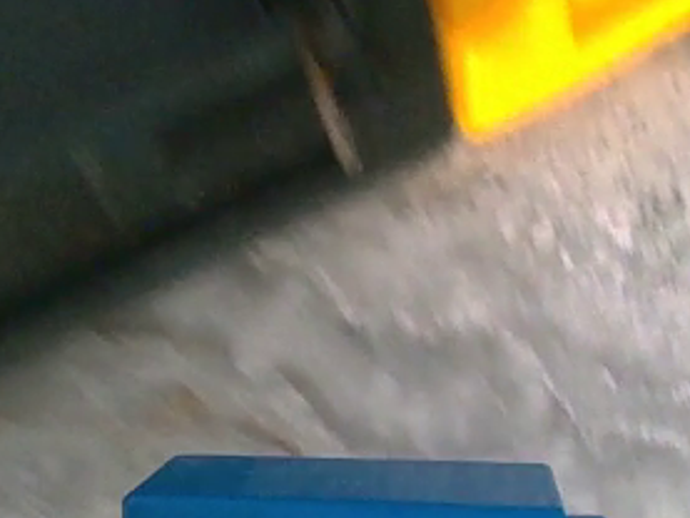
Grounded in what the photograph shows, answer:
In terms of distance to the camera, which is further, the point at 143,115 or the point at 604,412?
the point at 604,412

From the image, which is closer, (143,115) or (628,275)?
(143,115)

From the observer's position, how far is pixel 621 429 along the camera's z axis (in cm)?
15.7

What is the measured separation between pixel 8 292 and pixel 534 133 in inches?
3.46

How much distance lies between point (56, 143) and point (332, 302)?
59 millimetres

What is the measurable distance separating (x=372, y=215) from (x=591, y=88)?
4.3cm

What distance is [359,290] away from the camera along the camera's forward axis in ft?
0.516

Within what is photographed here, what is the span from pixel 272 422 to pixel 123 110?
61 mm

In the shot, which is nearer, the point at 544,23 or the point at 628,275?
the point at 544,23

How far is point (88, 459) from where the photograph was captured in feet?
0.497

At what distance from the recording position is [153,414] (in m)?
0.153

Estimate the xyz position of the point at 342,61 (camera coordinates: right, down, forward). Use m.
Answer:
(0.000, -0.023, 0.113)

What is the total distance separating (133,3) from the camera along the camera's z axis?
0.513 feet

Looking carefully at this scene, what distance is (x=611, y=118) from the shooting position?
0.535 feet

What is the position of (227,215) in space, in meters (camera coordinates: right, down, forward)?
(-0.015, -0.005, 0.123)

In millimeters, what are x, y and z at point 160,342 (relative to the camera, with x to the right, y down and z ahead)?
(-29, 13, 154)

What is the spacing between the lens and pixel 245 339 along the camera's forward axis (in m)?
0.155

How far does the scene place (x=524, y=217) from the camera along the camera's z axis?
160mm

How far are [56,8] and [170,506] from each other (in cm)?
9.9

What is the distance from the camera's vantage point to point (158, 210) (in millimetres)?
118

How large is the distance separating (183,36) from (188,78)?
46 millimetres
